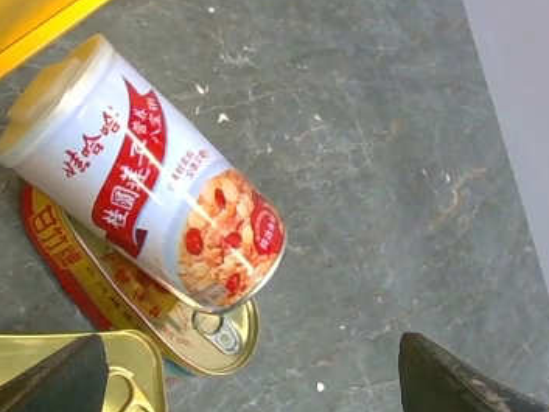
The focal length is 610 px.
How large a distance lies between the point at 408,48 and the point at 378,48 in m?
0.07

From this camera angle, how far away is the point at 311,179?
1.616 ft

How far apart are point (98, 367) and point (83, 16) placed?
0.28 meters

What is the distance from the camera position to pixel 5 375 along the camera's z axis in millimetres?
230

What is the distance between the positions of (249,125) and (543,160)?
516 millimetres

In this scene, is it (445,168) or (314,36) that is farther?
(445,168)

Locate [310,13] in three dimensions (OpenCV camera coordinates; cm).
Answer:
(3.2, -17.3, 56.9)

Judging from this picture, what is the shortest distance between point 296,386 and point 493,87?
607 millimetres

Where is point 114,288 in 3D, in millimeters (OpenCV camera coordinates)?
(-76, 39, 283)

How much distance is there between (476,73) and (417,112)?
20.1cm

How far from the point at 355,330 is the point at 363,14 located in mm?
339

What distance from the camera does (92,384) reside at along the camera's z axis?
133mm

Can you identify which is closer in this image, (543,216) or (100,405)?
(100,405)

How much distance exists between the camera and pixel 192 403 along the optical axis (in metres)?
0.34

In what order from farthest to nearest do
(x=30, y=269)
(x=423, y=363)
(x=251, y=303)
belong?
(x=251, y=303) > (x=30, y=269) > (x=423, y=363)

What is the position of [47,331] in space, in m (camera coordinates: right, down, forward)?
(-0.114, 0.063, 0.297)

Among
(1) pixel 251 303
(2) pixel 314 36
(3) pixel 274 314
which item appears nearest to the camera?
(1) pixel 251 303

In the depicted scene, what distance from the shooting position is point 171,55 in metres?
0.42

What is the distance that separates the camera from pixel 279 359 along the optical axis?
1.322 feet

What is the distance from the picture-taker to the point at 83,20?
1.245 feet

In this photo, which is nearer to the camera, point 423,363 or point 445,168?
point 423,363

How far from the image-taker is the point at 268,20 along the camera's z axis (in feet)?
1.70

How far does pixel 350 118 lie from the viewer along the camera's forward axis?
1.842 ft
